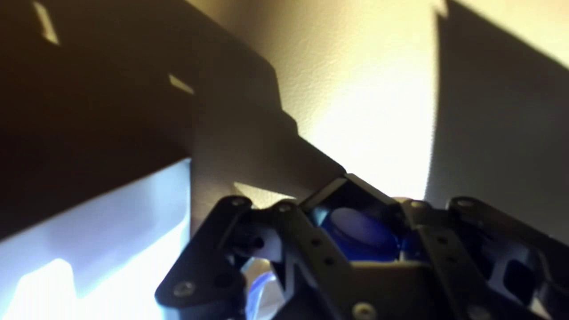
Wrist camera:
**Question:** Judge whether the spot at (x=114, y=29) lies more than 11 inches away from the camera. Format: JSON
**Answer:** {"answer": false}

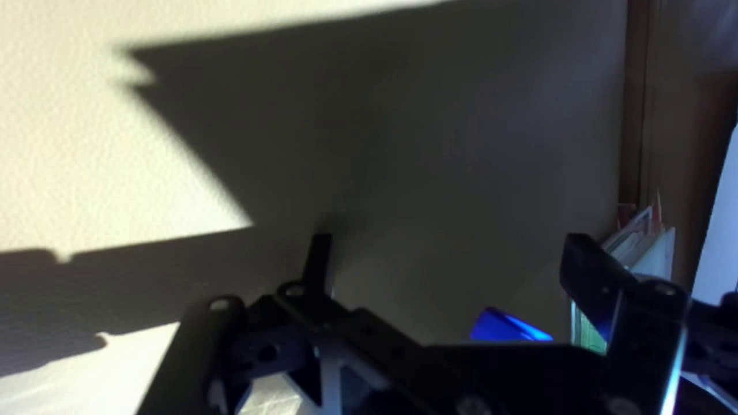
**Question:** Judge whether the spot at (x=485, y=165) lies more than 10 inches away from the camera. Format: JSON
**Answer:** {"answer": false}

